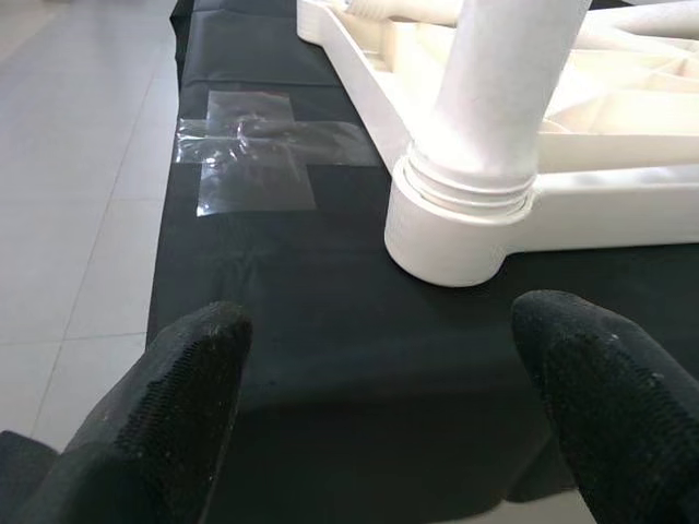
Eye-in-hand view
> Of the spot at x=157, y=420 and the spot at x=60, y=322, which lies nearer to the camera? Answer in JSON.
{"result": "spot at x=157, y=420"}
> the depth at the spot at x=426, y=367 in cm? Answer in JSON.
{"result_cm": 18.2}
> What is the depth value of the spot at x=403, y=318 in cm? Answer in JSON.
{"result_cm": 19.3}
